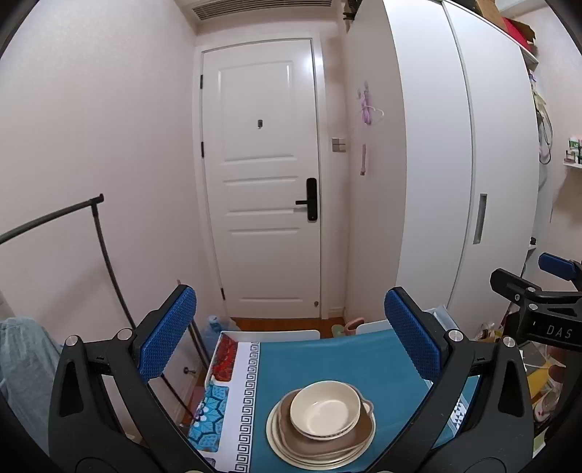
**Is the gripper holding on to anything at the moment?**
No, nothing

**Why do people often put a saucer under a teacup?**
A saucer catches drips and protects the table from heat and stains.

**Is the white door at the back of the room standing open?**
No, the white door is closed.

**Give me the direct distance from the teal tablecloth near (327, 359) to the point at (452, 142).**
Roughly 699 millimeters.

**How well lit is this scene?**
Bright and evenly lit

